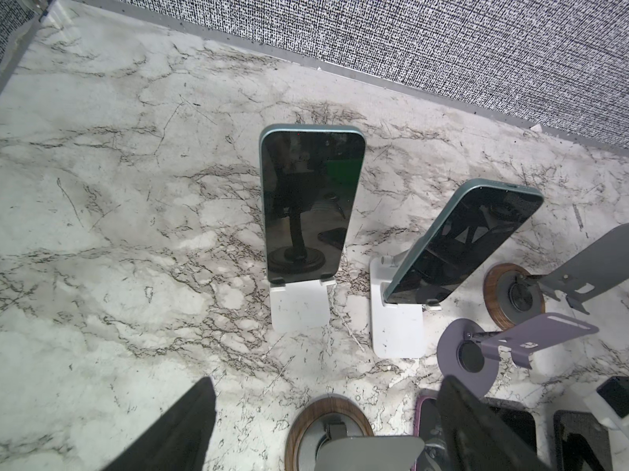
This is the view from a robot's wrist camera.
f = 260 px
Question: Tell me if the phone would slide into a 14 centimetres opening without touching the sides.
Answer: yes

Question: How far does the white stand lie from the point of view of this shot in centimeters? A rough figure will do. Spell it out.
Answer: twenty-nine centimetres

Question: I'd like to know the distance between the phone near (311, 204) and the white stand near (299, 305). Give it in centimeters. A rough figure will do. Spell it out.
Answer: fourteen centimetres

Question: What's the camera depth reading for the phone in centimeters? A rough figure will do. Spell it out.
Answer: twenty centimetres

